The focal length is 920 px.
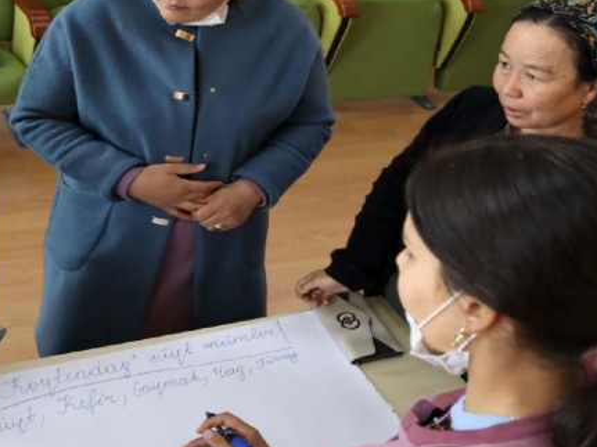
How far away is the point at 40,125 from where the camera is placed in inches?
66.4

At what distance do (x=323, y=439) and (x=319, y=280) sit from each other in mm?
397

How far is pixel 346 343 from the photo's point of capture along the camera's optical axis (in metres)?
1.62

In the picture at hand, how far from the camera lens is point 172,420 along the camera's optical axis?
4.62 ft

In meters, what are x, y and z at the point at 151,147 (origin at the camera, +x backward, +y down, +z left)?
(-1.70, -0.14, 0.27)

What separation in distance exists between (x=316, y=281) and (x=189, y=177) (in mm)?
312

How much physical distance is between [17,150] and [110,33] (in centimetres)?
252

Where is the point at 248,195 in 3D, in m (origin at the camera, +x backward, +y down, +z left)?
(-1.74, -0.05, 0.09)

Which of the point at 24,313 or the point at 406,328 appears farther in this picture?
the point at 24,313

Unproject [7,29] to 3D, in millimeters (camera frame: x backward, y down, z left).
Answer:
(-3897, -837, 1254)

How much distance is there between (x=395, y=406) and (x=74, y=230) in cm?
73

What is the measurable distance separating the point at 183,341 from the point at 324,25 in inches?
118

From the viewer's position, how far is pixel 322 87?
1.85 metres

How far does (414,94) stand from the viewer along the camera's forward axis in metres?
4.80

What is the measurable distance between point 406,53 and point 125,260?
10.1 ft

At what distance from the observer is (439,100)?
512 centimetres

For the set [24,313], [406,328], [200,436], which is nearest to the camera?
[200,436]

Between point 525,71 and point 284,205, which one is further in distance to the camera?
point 284,205

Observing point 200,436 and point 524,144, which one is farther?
point 200,436

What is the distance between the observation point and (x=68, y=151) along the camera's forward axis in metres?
1.67

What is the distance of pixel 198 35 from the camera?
1666mm

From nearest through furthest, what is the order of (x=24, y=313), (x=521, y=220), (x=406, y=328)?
(x=521, y=220) < (x=406, y=328) < (x=24, y=313)

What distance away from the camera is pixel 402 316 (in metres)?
1.75
